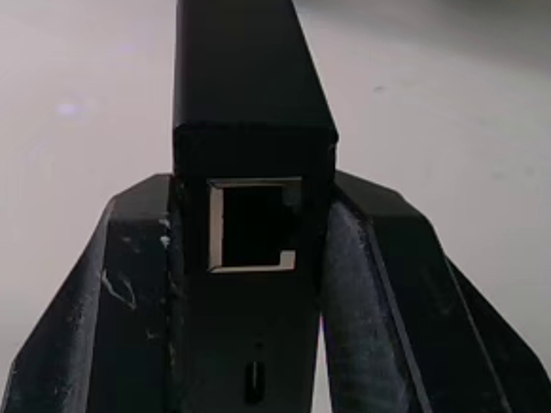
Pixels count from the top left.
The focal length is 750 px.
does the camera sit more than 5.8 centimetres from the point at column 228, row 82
Yes.

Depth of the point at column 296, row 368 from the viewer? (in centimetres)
10.1 centimetres.

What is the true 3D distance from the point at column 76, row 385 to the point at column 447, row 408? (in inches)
1.2 inches.

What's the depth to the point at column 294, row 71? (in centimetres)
9.8 centimetres.

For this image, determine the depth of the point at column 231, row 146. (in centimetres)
8.7 centimetres.

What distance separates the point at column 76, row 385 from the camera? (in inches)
2.5 inches.

